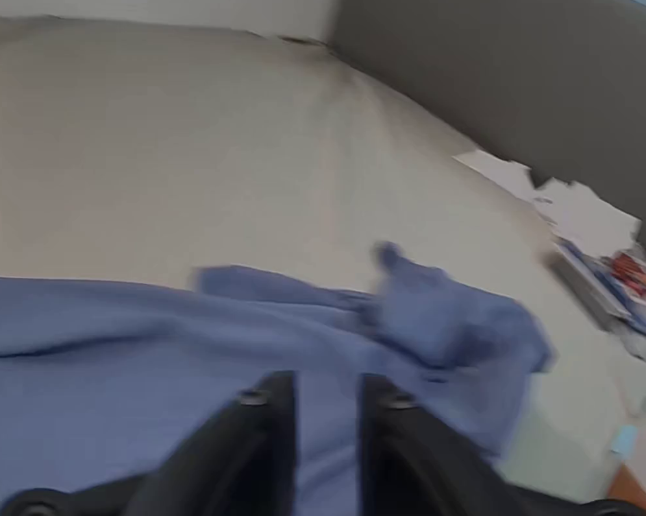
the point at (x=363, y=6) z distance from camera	43.9 inches
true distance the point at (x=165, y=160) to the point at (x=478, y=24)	33.2 inches
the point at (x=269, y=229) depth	15.4 inches
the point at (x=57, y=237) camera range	11.3 inches
